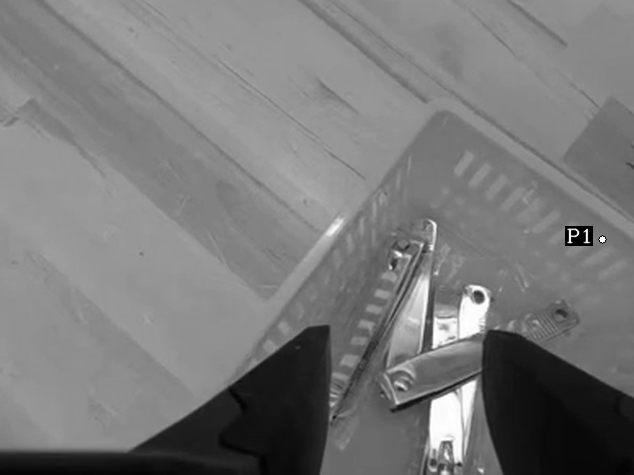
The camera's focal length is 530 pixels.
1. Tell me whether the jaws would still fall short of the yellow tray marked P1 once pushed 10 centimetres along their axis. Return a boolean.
false
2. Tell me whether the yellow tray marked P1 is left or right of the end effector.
Pretty sure it's right.
